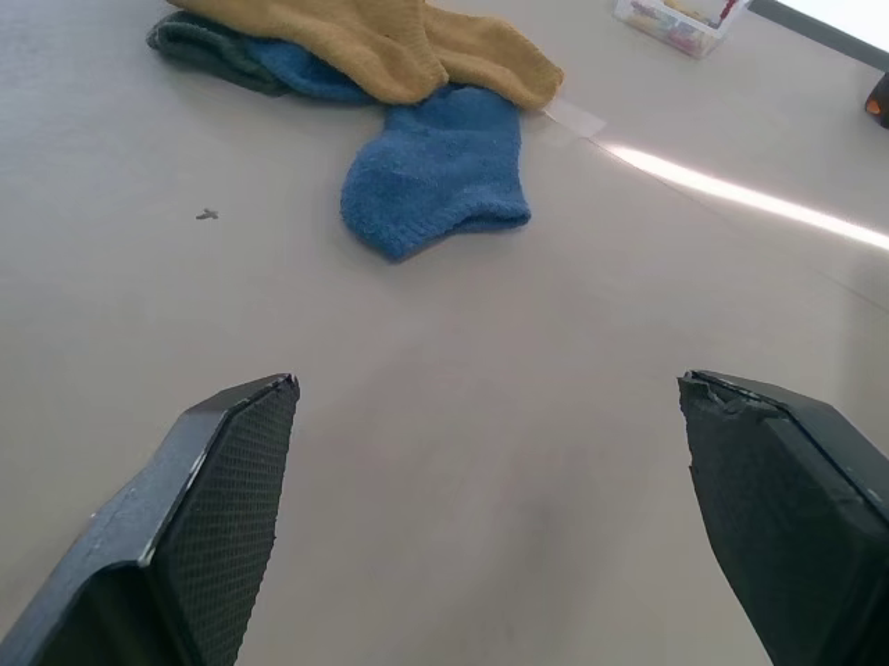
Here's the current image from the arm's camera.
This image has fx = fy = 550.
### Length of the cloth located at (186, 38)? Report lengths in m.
0.059 metres

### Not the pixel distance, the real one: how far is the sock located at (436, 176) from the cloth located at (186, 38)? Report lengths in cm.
15.7 centimetres

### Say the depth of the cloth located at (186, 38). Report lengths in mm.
286 millimetres

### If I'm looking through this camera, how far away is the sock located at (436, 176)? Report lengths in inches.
10.3 inches

